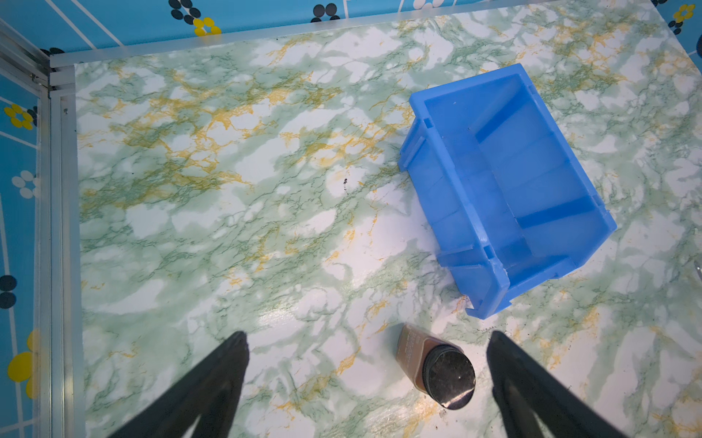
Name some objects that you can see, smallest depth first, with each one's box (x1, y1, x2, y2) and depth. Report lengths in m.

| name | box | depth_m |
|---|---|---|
| brown bottle with black cap | [396, 324, 475, 410] | 0.206 |
| blue plastic bin | [399, 64, 616, 319] | 0.370 |

